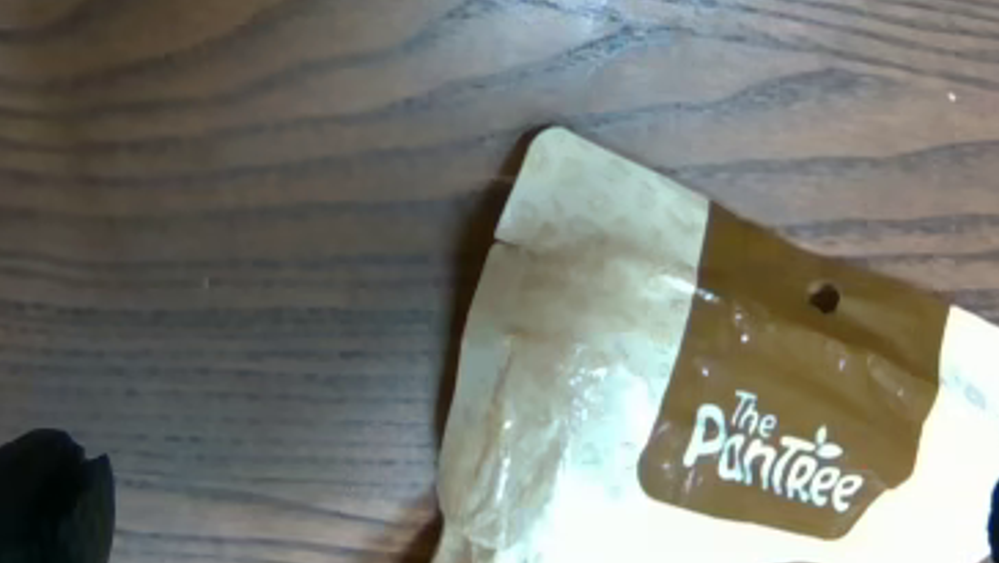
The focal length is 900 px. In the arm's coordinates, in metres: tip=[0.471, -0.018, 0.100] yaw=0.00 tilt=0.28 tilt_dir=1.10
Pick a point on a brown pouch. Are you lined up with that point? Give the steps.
Brown pouch: pixel (739, 416)
Going straight down, the gripper lands at: (450, 223)
Offset right in the image: about 0.060 m
Offset up in the image: about -0.037 m
Image right, in the arm's axes = (cos(yaw), sin(yaw)) = (cos(0.00), sin(0.00)) = (1.000, 0.000)
Image up, in the arm's axes = (-sin(yaw), cos(yaw)) = (0.000, 1.000)
Move = offset right * image right + offset up * image up = 0.060 * (1.000, 0.000) + (-0.037) * (0.000, 1.000) = (0.060, -0.037) m
Goal = tip + move = (0.471, -0.018) + (0.060, -0.037) = (0.531, -0.055) m
Length of the move = sqrt(0.060^2 + (-0.037)^2) = 0.070 m
Lined up (within 0.02 m)? 0.070 >= 0.02, so no
